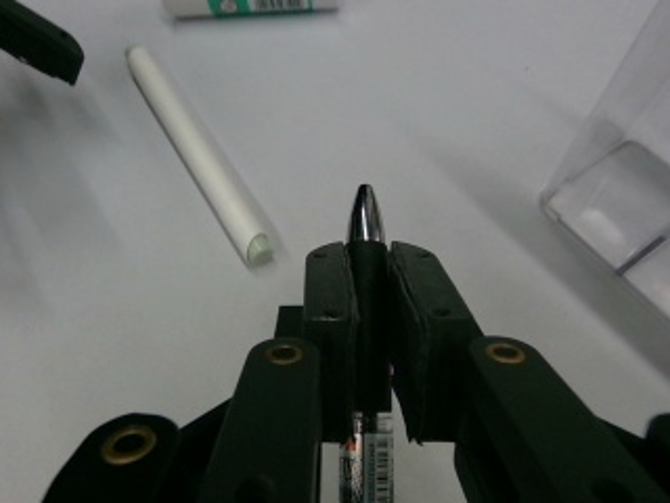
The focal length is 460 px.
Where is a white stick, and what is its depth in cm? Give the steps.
Position in the image: (197, 149)
Edge pixels: (184, 163), (214, 144)
Size in pixels = sqrt((214 - 184)**2 + (163 - 144)**2) = 36 px
True size ~ 1.6 cm
Depth = focal length * true size / size in pixels = 460 * 1.6 / 36 = 20.4 cm
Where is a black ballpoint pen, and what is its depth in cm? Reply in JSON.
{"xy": [367, 451], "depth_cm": 8.0}
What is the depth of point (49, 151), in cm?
22.3
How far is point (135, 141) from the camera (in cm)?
22.2
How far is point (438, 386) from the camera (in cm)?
7.3
